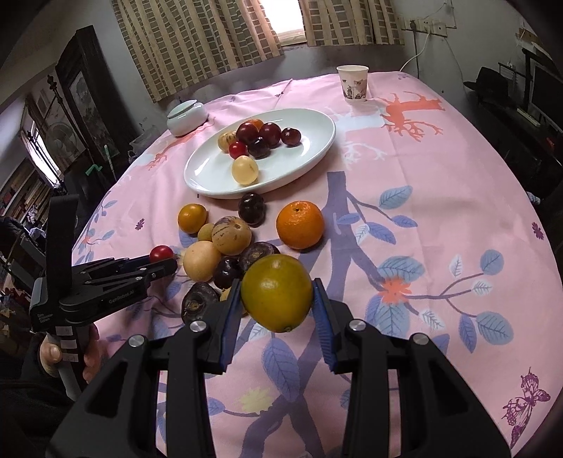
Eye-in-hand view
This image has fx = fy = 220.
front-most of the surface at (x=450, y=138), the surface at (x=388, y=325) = the surface at (x=388, y=325)
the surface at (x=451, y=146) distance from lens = 22.4 centimeters
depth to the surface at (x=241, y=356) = 15.7 centimeters
